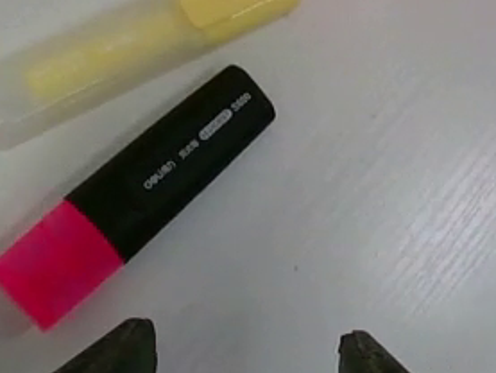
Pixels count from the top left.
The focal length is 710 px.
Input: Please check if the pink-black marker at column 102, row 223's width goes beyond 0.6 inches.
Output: Yes
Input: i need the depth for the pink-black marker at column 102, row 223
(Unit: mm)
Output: 212 millimetres
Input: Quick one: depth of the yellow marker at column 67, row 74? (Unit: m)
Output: 0.218 metres
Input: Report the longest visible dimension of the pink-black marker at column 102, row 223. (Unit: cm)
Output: 10.4 centimetres
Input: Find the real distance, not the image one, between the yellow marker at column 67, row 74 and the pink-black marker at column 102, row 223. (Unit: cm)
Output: 4.8 centimetres
